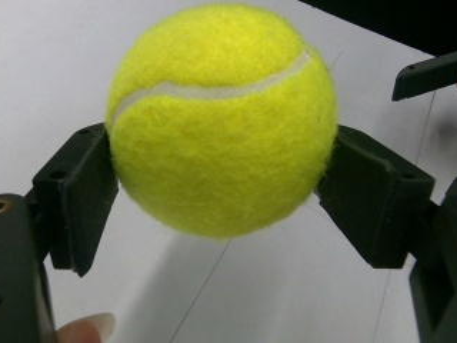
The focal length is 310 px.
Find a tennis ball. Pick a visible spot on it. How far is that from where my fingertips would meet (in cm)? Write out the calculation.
Where the fingertips would meet: at (209, 158), depth ≈ 10.8 cm
Tennis ball: at (222, 117), depth ≈ 5.9 cm
Ahead = object depth - fingertip depth = 5.9 - 10.8 = -4.9 cm
Right of the fingertips ≈ 0.0 cm
Down from the fingertips ≈ -0.5 cm
Straight-line distance = √(ahead² + right² + down²) = √((-4.9)² + 0.0² + (-0.5)²) = 4.9 cm
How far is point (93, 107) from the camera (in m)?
0.230
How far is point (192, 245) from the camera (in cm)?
18.3
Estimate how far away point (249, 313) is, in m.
0.167
